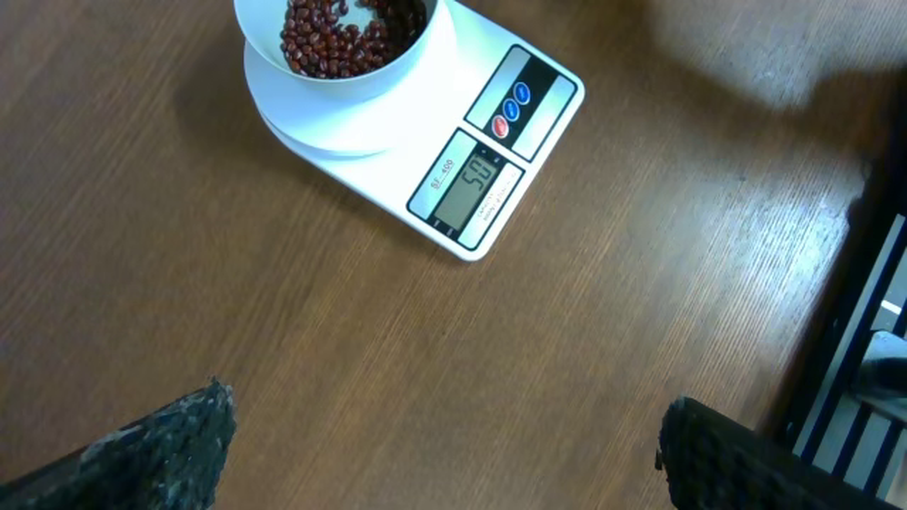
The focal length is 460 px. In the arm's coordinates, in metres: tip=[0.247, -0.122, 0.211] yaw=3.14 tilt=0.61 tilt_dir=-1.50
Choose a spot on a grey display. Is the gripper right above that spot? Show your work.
Grey display: pixel (468, 176)
Going straight down, the gripper lands at: (469, 355)
Gap right in the picture ≈ 0.000 m
Gap up in the picture ≈ 0.121 m
Picture right, in the arm's axes = (cos(yaw), sin(yaw)) = (cos(3.14), sin(3.14)) = (-1.000, 0.002)
Picture up, in the arm's axes = (-sin(yaw), cos(yaw)) = (-0.002, -1.000)
Move = gap right × picture right + gap up × picture up = 0.000 × (-1.000, 0.002) + 0.121 × (-0.002, -1.000) = (0.000, -0.121) m
Goal = tip + move = (0.247, -0.122) + (0.000, -0.121) = (0.247, -0.243) m
Length of the move = √(0.000² + (-0.121)²) = 0.121 m
Lined up (within 0.02 m)? 0.121 ≥ 0.02, so no
